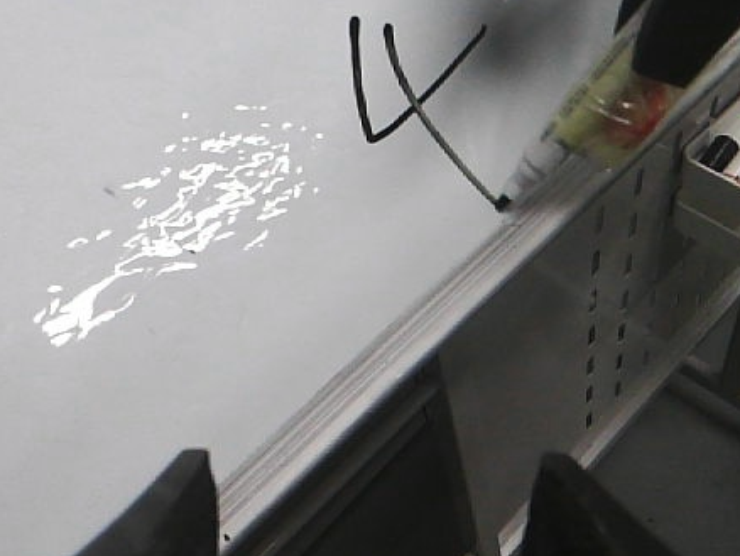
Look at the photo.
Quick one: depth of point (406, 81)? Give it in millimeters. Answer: 324 mm
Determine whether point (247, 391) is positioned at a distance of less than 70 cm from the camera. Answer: yep
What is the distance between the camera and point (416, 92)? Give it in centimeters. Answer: 32.7 cm
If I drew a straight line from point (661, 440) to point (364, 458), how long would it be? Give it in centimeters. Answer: 84.8 cm
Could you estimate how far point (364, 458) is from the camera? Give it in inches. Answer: 17.1 in
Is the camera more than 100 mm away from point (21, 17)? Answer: yep
